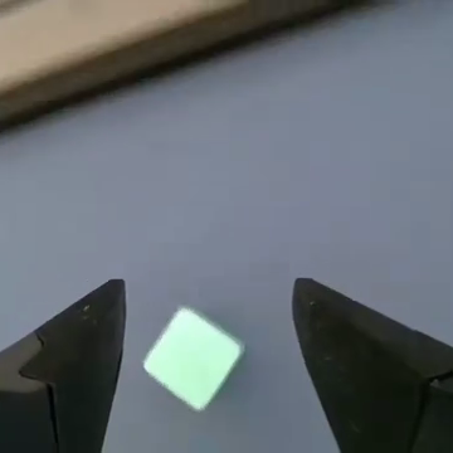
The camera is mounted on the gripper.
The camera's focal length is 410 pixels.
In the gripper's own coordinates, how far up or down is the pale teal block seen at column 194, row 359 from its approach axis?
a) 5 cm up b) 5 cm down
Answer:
b) 5 cm down
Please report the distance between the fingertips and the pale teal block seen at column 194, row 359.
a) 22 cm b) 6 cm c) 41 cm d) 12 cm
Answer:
b) 6 cm
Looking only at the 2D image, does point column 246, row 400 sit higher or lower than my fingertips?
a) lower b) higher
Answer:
a) lower
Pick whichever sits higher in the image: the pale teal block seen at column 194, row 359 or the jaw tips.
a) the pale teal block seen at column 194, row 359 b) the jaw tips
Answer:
b) the jaw tips
